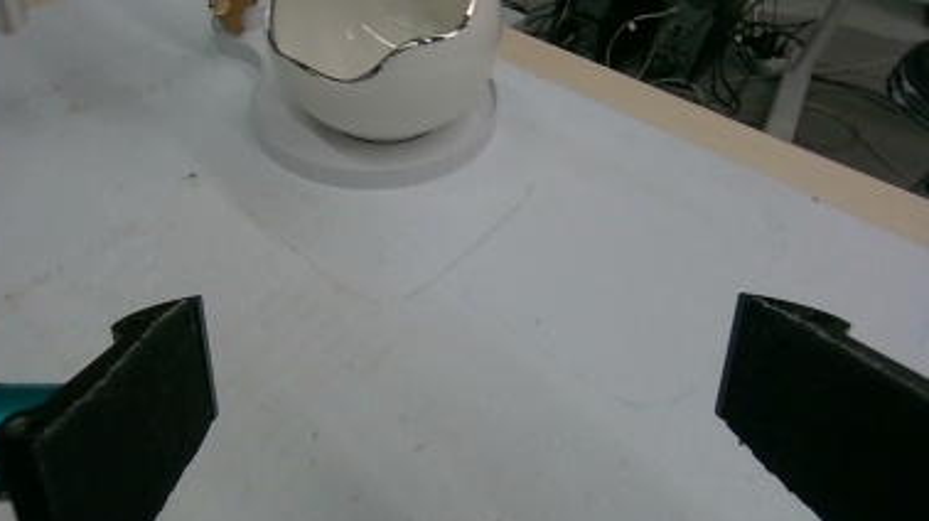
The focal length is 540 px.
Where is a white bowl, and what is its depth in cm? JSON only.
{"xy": [352, 55], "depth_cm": 36.5}
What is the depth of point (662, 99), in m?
0.421
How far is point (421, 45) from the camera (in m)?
0.259
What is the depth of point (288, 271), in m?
0.284
